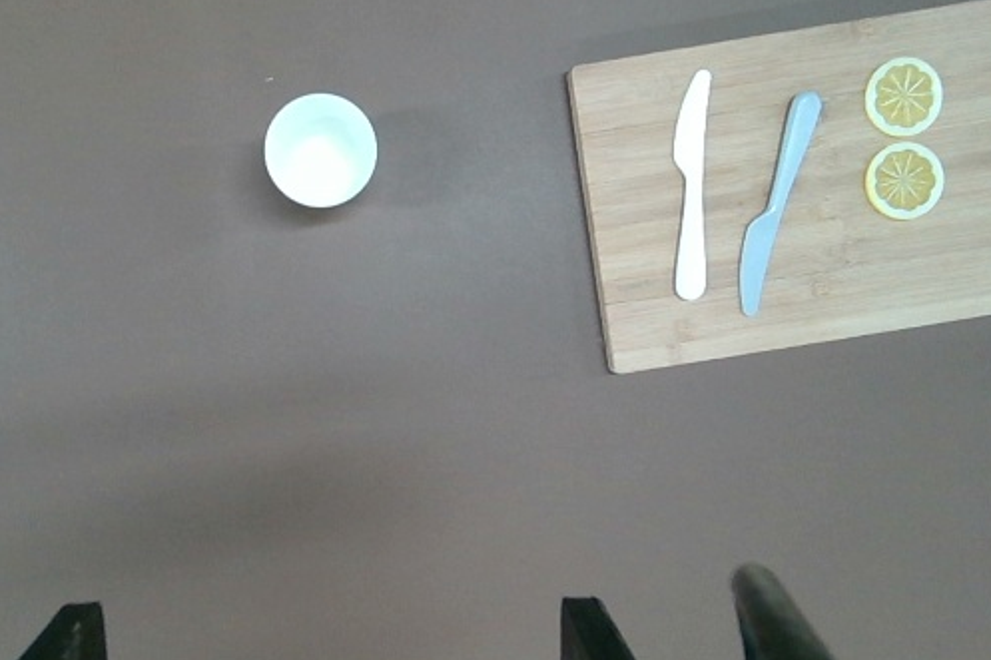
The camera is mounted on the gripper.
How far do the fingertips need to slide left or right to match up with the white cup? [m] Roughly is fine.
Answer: 0.03 meters to the left.
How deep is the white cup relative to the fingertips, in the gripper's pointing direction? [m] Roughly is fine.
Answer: It's 0.40 meters.
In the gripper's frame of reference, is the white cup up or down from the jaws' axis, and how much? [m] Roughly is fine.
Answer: Around 0.15 meters up, I think.
